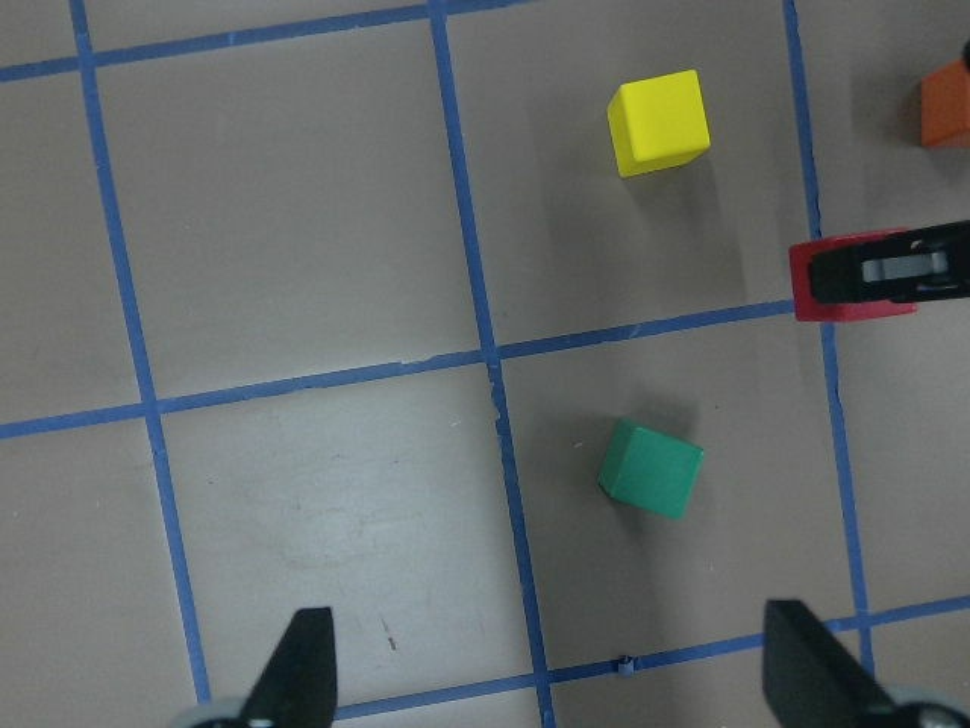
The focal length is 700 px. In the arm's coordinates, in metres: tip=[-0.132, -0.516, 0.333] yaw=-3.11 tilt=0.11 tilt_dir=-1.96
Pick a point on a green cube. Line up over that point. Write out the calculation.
Green cube: pixel (652, 469)
Going straight down, the gripper lands at: (490, 441)
Gap right in the image ≈ 0.101 m
Gap up in the image ≈ -0.014 m
Image right, in the arm's axes = (cos(yaw), sin(yaw)) = (cos(-3.11), sin(-3.11)) = (-1.000, -0.032)
Image up, in the arm's axes = (-sin(yaw), cos(yaw)) = (0.032, -1.000)
Move = gap right × image right + gap up × image up = 0.101 × (-1.000, -0.032) + (-0.014) × (0.032, -1.000) = (-0.101, 0.011) m
Goal = tip + move = (-0.132, -0.516) + (-0.101, 0.011) = (-0.233, -0.505) m
Length of the move = √((-0.101)² + 0.011²) = 0.102 m
Lined up already (within 0.02 m)? 0.102 ≥ 0.02, so no
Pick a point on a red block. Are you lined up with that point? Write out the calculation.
Red block: pixel (810, 310)
Going straight down, the gripper lands at: (490, 441)
Gap right in the image ≈ 0.180 m
Gap up in the image ≈ 0.081 m
Image right, in the arm's axes = (cos(yaw), sin(yaw)) = (cos(-3.11), sin(-3.11)) = (-1.000, -0.032)
Image up, in the arm's axes = (-sin(yaw), cos(yaw)) = (0.032, -1.000)
Move = gap right × image right + gap up × image up = 0.180 × (-1.000, -0.032) + 0.081 × (0.032, -1.000) = (-0.177, -0.087) m
Goal = tip + move = (-0.132, -0.516) + (-0.177, -0.087) = (-0.309, -0.603) m
Length of the move = √((-0.177)² + (-0.087)²) = 0.197 m
Lined up (within 0.02 m)? 0.197 ≥ 0.02, so no
